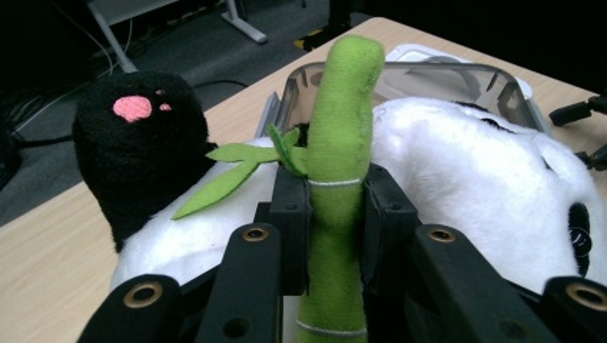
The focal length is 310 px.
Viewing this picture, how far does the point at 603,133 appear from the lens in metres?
0.43

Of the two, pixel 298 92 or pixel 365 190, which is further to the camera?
pixel 298 92

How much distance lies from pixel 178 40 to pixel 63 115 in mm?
830

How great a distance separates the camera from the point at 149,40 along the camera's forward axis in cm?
206.2

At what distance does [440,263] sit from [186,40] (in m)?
2.30

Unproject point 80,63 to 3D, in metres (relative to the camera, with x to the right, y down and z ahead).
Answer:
(-1.174, -0.572, 1.624)

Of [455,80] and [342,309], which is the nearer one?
[342,309]

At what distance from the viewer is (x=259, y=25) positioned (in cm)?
208.8

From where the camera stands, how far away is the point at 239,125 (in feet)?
1.65

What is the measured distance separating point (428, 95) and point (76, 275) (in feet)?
1.54

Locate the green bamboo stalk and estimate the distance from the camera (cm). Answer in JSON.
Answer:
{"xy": [340, 143], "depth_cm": 8.8}

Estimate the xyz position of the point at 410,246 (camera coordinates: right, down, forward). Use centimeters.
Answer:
(2.6, 1.8, 7.5)

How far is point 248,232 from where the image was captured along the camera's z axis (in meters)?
0.07

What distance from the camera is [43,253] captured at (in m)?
0.39

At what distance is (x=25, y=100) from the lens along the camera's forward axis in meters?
1.72

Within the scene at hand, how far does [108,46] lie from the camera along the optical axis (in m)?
1.90

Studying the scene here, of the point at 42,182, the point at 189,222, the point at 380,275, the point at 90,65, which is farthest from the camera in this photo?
the point at 90,65

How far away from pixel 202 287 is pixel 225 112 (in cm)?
49.1

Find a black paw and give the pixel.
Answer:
[136,136]
